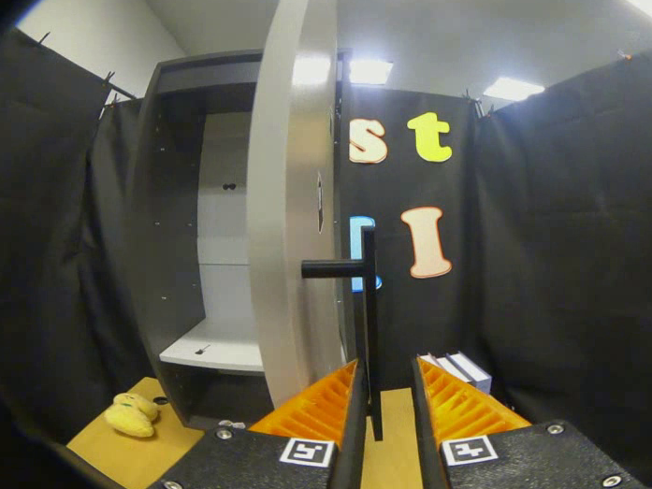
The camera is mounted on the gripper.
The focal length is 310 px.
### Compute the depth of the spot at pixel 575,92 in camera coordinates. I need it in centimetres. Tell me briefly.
The camera is 67.7 cm from the spot at pixel 575,92.

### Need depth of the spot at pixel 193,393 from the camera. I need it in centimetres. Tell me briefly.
Maybe 57.8 cm.

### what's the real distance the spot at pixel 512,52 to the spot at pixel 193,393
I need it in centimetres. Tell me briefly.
Around 309.6 cm.

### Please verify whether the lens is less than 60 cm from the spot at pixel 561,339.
no

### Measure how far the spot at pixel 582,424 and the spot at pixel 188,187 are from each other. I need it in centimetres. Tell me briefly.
It's about 144.6 cm.

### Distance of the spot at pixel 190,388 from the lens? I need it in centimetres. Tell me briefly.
I'd say 57.3 cm.

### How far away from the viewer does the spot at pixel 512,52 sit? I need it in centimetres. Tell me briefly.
Close to 172.8 cm.

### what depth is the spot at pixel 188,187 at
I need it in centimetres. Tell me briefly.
It's about 68.7 cm away.

